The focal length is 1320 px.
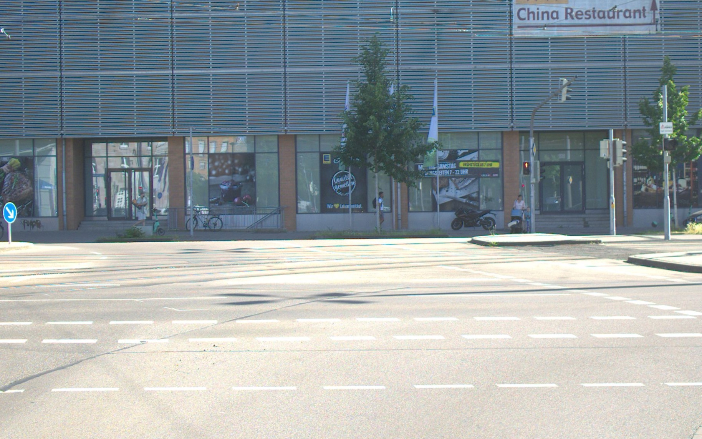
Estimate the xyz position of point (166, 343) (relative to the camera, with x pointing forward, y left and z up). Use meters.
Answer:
(13.01, 1.83, -1.22)

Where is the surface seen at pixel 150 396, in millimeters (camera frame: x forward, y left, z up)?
(9820, 1495, -1312)

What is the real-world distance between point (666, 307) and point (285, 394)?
8.12 meters

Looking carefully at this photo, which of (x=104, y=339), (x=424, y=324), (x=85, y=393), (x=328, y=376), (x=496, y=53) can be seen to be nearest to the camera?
(x=85, y=393)

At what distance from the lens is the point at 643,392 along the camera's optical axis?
10281mm

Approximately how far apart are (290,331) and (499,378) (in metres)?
3.69

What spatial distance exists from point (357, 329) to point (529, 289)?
6249mm

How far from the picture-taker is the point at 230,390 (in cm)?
1024

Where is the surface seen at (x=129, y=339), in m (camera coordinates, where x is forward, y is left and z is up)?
(13.25, 2.23, -1.20)

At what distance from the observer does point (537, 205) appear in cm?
5541

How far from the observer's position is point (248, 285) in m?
20.7

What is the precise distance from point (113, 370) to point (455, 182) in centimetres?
5243

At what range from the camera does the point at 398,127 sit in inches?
2456

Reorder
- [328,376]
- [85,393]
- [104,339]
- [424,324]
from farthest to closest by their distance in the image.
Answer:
[424,324] > [104,339] > [328,376] > [85,393]

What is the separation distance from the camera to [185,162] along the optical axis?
63.4m

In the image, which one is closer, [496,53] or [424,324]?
[424,324]

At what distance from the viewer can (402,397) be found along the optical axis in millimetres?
9953

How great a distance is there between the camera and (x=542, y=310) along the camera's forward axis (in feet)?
54.3

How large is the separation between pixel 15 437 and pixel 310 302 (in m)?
9.34

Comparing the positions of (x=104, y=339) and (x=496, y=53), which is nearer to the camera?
(x=104, y=339)

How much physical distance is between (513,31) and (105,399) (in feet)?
178

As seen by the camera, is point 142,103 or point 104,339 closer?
point 104,339

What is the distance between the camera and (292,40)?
6255 centimetres
